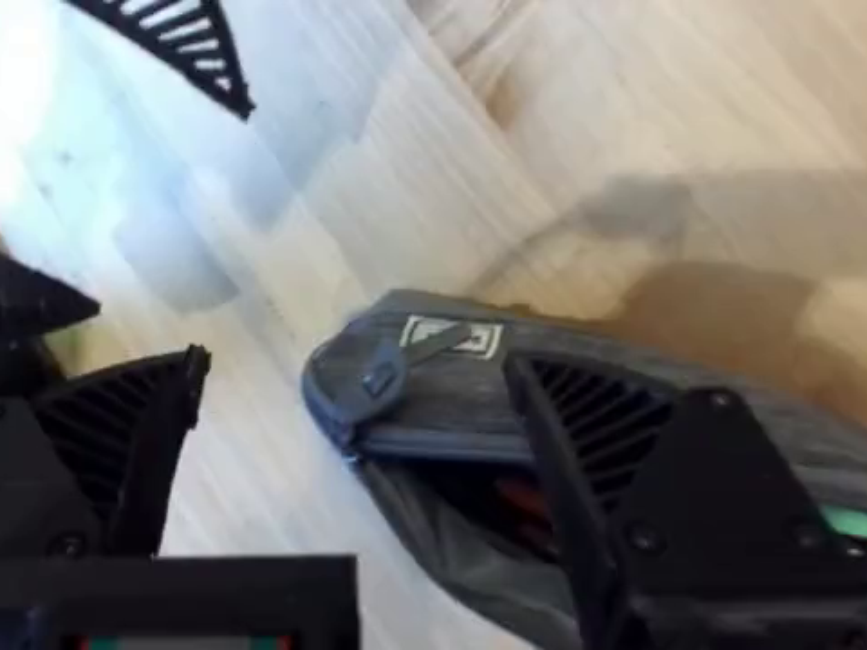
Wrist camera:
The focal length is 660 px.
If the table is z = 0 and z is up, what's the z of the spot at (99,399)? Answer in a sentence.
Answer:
Its height is 196 millimeters.
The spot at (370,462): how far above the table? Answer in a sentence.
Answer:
It's 93 millimeters up.
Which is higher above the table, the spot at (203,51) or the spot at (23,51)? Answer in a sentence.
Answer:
It's the spot at (203,51).
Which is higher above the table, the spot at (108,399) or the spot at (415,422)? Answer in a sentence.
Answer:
It's the spot at (108,399).
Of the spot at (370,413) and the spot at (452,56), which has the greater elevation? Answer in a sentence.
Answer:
It's the spot at (370,413).
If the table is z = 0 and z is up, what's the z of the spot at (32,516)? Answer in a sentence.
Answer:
Its height is 226 millimeters.
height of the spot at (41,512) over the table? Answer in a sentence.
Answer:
Its height is 225 millimeters.
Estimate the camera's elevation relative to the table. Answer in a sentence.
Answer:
The camera is at 287 millimeters.
